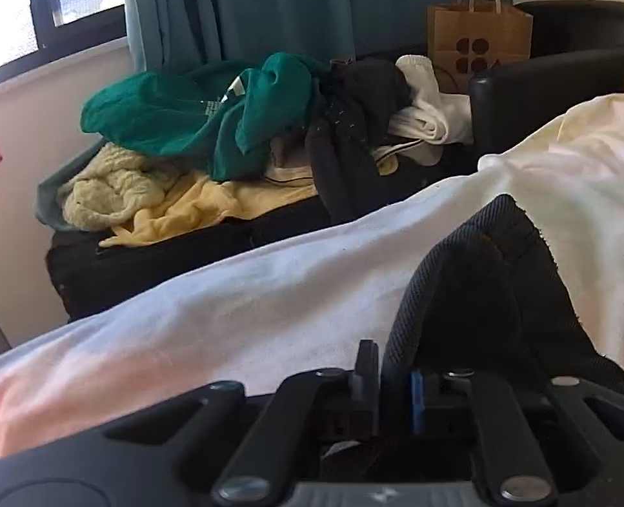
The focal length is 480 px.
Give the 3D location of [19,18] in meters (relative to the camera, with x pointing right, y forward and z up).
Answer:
(-0.989, 1.221, 0.732)

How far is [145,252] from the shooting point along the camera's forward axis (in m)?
0.898

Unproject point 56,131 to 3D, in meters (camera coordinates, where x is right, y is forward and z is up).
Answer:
(-0.774, 1.264, 0.346)

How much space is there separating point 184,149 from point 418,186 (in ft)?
1.760

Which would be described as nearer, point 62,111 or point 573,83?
point 573,83

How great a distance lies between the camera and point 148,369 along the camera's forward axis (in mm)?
269

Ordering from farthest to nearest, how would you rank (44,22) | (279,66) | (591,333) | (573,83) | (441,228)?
1. (44,22)
2. (279,66)
3. (573,83)
4. (441,228)
5. (591,333)

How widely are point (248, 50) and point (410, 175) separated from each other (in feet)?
2.171

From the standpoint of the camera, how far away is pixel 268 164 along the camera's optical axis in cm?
104.5

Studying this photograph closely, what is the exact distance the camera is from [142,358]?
0.276m

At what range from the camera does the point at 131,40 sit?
1.194m

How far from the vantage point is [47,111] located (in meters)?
1.241

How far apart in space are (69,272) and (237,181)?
0.422 metres

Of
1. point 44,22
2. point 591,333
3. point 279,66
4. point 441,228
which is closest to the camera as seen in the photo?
point 591,333

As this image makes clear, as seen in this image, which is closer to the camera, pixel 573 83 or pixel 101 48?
pixel 573 83

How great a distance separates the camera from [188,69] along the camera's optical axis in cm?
124.5

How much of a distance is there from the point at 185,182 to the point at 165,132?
0.447 ft

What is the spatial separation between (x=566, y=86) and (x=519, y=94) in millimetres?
112

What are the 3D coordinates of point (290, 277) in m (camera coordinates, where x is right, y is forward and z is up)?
(-0.014, 0.306, -0.015)

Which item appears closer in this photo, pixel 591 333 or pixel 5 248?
pixel 591 333

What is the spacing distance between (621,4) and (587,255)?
124.5cm

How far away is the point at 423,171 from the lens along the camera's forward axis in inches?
37.43

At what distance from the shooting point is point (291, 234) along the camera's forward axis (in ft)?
2.937
